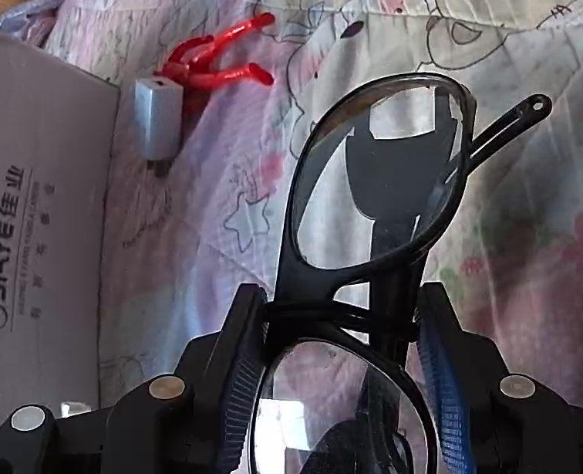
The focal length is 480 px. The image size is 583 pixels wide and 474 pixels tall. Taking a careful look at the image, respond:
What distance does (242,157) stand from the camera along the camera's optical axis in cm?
23.1

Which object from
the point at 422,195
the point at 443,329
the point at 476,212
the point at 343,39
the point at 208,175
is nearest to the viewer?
the point at 443,329

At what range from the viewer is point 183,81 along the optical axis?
0.875 ft

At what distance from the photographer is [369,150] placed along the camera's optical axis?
0.450 ft

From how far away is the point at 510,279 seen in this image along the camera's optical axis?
13.2 cm

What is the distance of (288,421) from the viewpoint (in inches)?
4.73

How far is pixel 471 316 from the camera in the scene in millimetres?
138

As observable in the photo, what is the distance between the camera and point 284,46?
229 mm

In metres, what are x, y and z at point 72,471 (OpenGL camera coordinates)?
(-0.041, -0.044, -0.073)

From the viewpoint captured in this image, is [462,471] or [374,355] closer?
[462,471]

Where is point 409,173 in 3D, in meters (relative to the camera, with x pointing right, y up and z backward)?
(0.033, 0.017, -0.128)

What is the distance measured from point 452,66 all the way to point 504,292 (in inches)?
3.39

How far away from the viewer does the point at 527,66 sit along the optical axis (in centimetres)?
13.9

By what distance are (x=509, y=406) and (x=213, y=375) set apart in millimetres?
55

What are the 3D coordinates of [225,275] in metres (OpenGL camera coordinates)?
(-0.031, -0.019, -0.223)

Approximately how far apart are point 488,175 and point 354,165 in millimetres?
45

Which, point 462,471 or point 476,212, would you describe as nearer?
point 462,471

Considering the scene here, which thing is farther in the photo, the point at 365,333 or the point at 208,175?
the point at 208,175

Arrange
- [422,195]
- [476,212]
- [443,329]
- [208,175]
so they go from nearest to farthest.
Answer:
[443,329] → [422,195] → [476,212] → [208,175]

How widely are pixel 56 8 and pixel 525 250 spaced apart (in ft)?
2.661

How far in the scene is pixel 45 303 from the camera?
0.274m

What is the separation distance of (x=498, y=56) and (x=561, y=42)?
0.080 ft

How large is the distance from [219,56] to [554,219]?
0.682 feet
